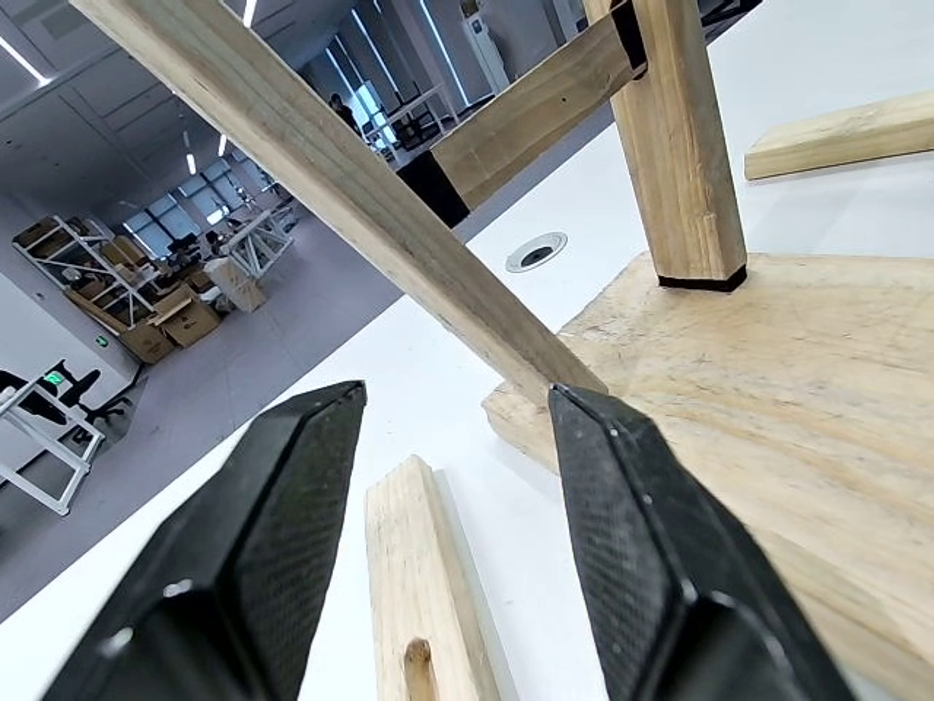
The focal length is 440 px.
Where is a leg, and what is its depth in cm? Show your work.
Pixel: (418, 584)
Edges: (370, 600), (465, 575)
Apparent size = sqrt((465 - 370)^2 + (600 - 575)^2) = 98 px
True size: about 3.8 cm
Distance = focal length * true size / apparent size = 440 * 3.8 / 98 = 17.1 cm
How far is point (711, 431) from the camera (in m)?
0.151
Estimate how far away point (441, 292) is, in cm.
14.0
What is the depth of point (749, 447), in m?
0.140
